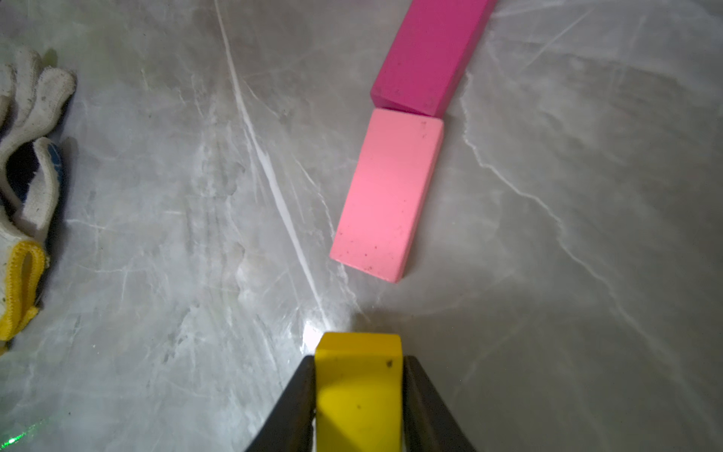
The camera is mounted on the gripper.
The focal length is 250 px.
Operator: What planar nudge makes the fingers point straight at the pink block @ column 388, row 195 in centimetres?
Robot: right 1.0, up 5.4
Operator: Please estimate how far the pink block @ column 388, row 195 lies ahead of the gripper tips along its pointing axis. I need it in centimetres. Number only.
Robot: 3.0
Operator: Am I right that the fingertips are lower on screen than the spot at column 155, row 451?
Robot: no
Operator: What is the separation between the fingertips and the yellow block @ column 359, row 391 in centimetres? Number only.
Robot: 1.2
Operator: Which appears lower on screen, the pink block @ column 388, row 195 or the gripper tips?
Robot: the gripper tips
